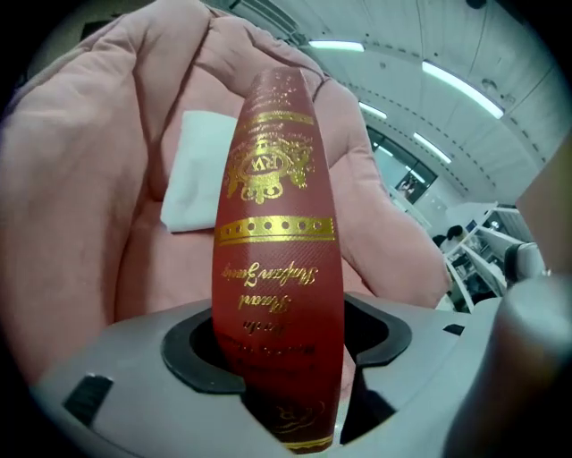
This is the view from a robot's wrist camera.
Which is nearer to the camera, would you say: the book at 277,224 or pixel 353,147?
The book at 277,224
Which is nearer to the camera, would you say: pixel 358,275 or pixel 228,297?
Pixel 228,297
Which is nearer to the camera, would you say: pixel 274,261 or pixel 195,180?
Pixel 274,261
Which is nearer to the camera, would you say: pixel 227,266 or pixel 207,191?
Pixel 227,266
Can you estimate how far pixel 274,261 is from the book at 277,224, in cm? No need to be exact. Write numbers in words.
Two centimetres
